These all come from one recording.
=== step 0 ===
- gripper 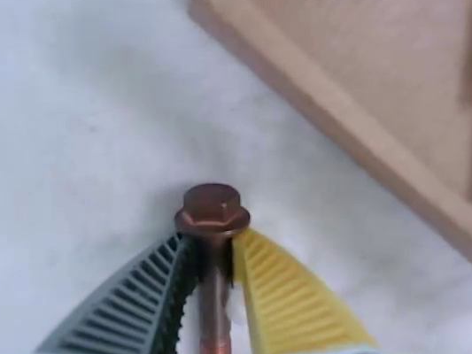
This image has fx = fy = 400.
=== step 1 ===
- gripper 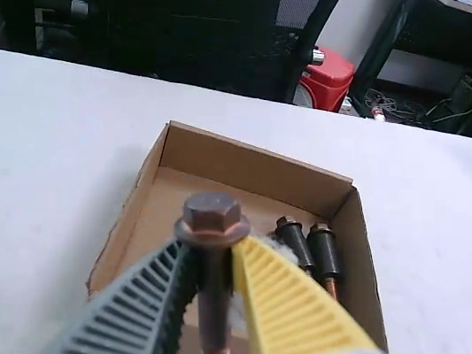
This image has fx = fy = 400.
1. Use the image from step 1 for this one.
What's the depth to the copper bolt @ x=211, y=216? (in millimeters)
about 113 mm
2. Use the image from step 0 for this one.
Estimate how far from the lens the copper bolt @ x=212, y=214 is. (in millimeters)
about 116 mm
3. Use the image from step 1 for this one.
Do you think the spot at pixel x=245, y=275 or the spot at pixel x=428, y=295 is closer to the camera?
the spot at pixel x=245, y=275
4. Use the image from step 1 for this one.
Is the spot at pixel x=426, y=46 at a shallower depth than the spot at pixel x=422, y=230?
no
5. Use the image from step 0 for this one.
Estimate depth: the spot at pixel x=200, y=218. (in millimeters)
about 116 mm
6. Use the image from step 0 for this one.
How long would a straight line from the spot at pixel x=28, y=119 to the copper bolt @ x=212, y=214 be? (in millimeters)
about 59 mm
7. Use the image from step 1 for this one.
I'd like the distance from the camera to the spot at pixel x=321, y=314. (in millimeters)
about 91 mm
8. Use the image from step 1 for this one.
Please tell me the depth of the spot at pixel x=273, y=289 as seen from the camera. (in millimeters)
about 98 mm
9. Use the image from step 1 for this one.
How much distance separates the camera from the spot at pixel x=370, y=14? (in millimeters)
about 1901 mm
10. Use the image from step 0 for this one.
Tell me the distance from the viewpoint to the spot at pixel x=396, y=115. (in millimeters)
about 141 mm
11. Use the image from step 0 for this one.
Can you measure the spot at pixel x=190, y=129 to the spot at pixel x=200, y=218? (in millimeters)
about 27 mm
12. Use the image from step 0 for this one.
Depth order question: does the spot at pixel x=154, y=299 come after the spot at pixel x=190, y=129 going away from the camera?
no
